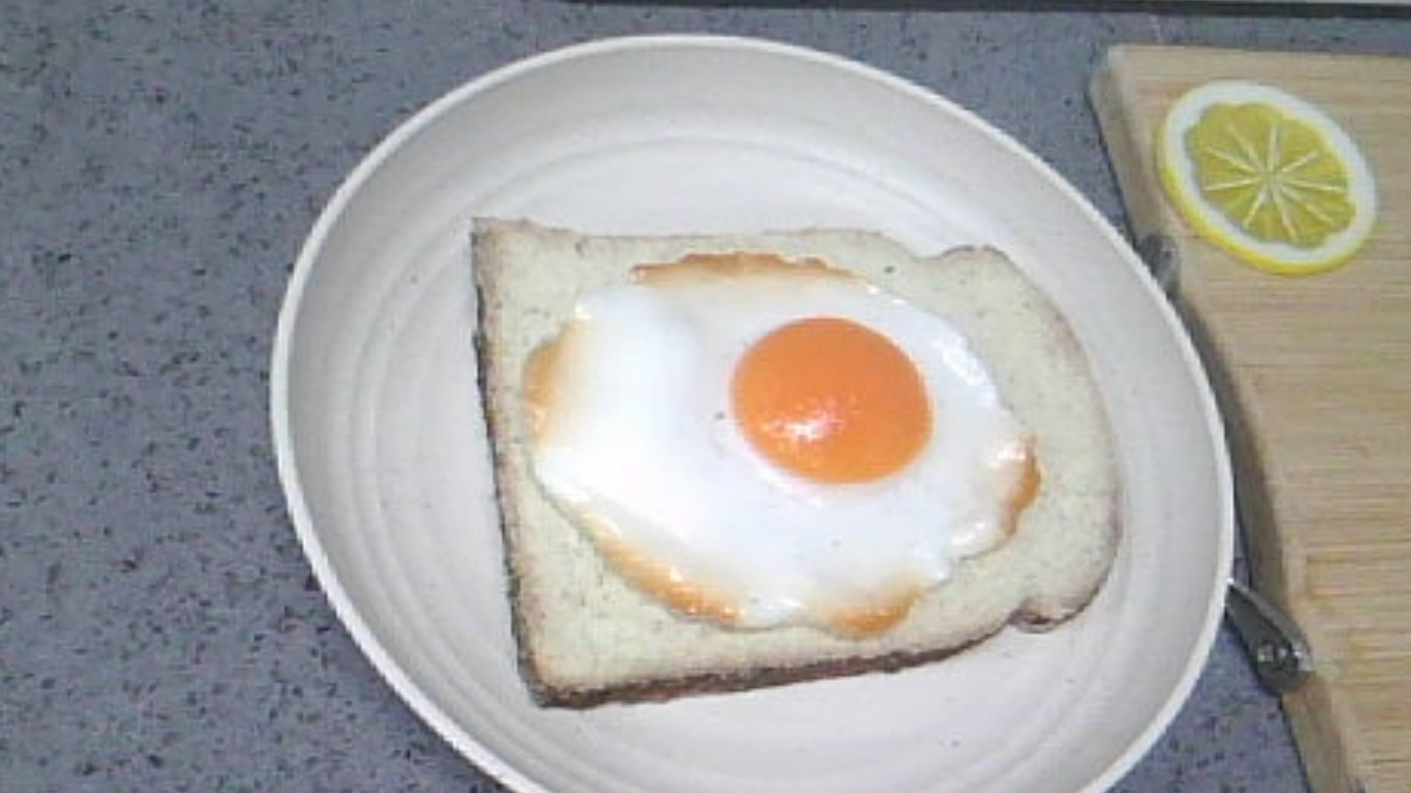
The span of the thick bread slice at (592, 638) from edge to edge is 5.3 in.
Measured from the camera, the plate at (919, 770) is 11.7 in away.
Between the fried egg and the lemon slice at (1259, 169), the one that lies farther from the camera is the lemon slice.
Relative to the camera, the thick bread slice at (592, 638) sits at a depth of 11.2 in.
